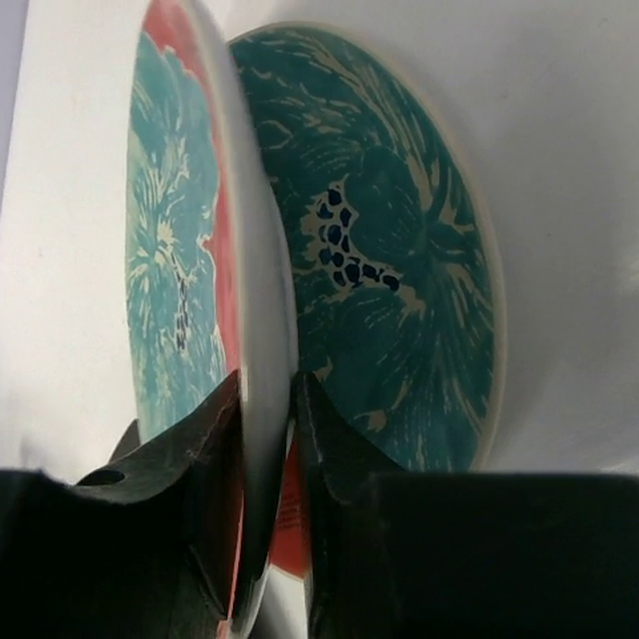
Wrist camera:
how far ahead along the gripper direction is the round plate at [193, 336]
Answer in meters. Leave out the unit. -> 0.057
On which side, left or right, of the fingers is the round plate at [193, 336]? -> left
